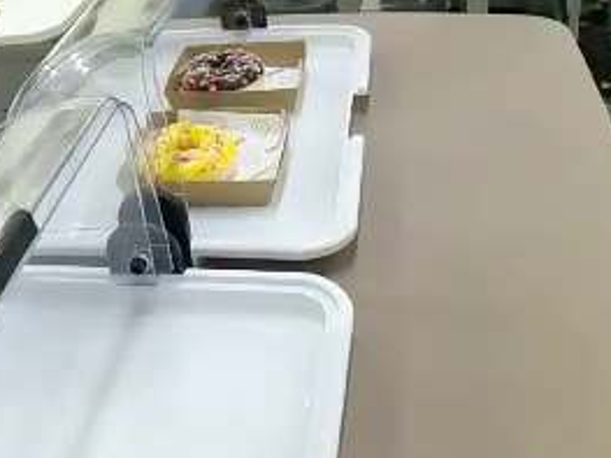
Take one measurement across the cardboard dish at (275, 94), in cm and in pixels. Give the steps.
Real span ≈ 14.9 cm
Edge pixels: (170, 75), (303, 75)
Span in pixels = 303 - 170 = 133 px
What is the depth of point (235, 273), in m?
0.613
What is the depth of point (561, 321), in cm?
56.5
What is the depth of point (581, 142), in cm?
74.8
